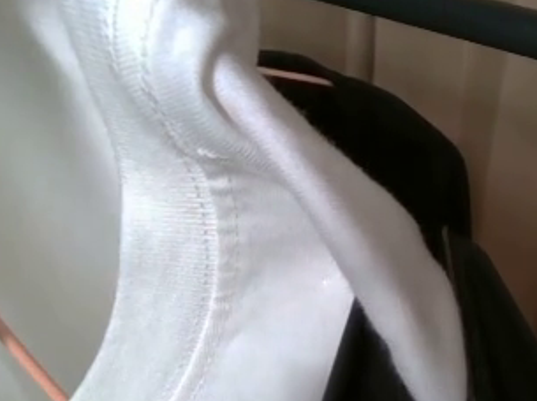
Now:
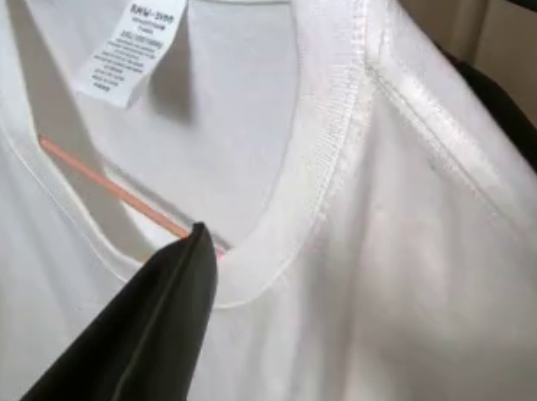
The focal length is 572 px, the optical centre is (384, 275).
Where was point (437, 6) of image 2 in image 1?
[335, 19]
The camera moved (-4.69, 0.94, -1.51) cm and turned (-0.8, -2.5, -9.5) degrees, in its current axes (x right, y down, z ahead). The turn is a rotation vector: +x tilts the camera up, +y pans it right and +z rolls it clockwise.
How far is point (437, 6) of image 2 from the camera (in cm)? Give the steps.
Match in image 1: (335, 19)
Lens distortion: small
Corrected for the turn = (335, 19) rotated by (0.8, 2.5, 9.5) degrees = (403, 7)
Disparity in x = 403 − 437 = -34 px
Pixels from centre = 403 − 384 = 19 px
Depth = (focal length × move right − pixels from centre × move ahead) / disparity = (572 × (-4.69) − 19 × (-1.51)) / (-34) = (-2682.68 − (-28.69)) / (-34) = -2653.99 / (-34) = 78.1 cm
